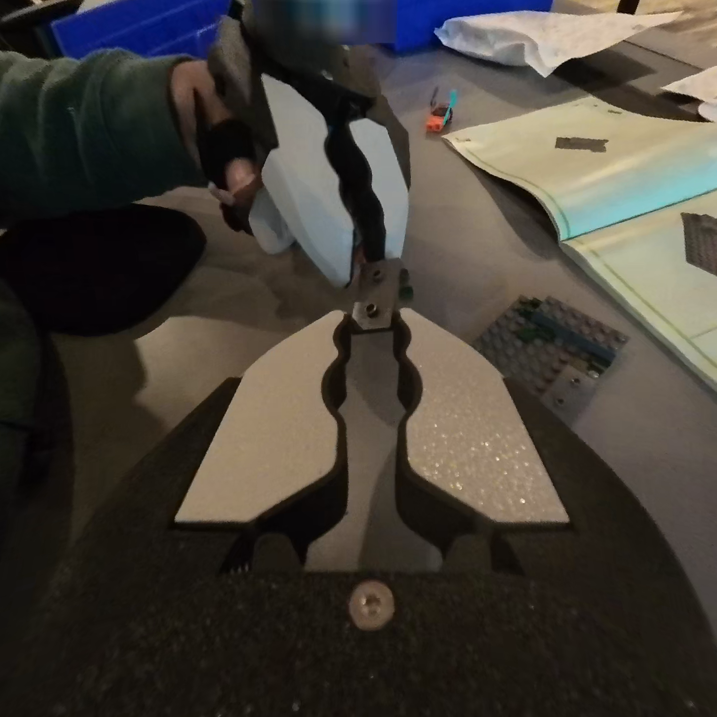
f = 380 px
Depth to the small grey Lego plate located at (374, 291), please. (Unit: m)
Approx. 0.141 metres
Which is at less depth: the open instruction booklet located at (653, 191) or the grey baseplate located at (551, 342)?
The grey baseplate
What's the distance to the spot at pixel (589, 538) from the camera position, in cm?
Approx. 6.1 centimetres
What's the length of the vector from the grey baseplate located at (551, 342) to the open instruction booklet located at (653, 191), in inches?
Approx. 6.3 inches
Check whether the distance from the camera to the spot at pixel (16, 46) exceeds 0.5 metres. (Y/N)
Y
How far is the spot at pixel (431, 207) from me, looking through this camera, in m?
Approx. 0.305 metres
